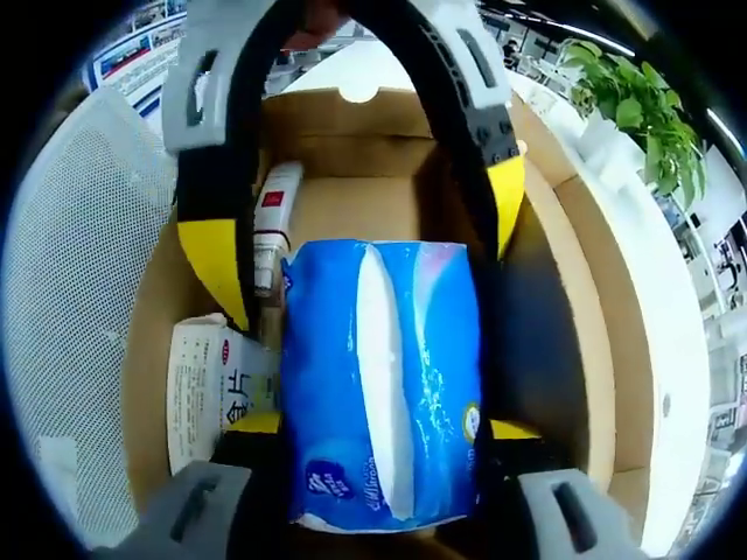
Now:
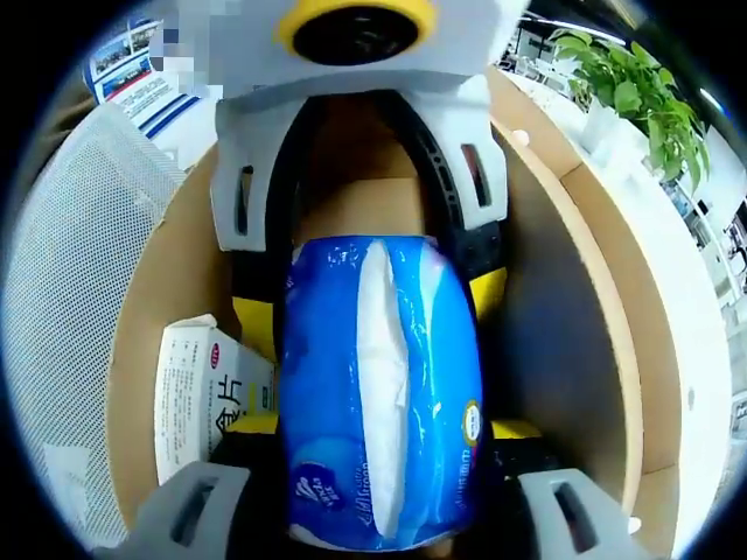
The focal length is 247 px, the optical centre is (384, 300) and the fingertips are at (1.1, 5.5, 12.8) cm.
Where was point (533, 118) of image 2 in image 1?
[534, 129]
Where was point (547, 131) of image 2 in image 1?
[546, 142]
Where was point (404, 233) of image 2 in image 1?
[400, 240]
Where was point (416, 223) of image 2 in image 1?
[411, 224]
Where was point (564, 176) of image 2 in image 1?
[558, 186]
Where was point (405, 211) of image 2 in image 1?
[402, 213]
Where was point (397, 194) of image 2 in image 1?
[394, 194]
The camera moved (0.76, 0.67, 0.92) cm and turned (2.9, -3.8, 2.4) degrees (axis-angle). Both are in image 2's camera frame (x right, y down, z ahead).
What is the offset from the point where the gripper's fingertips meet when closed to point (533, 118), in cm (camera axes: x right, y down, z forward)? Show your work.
Same point in image 1: (534, 129)
Lens distortion: too large to triangulate
Depth ≈ 13.5 cm
Right of the camera ≈ 12.6 cm
Down from the camera ≈ -15.4 cm
Offset = (right, down, depth) - fingertips = (12.6, -15.4, 13.5) - (1.1, 5.5, 12.8) = (11.5, -20.9, 0.7) cm
Between the fingers? no
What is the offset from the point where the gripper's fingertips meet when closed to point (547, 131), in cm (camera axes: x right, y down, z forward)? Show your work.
Same point in image 1: (546, 142)
Lens distortion: too large to triangulate
Depth ≈ 14.2 cm
Right of the camera ≈ 14.5 cm
Down from the camera ≈ -15.0 cm
Offset = (right, down, depth) - fingertips = (14.5, -15.0, 14.2) - (1.1, 5.5, 12.8) = (13.4, -20.5, 1.4) cm
Between the fingers? no
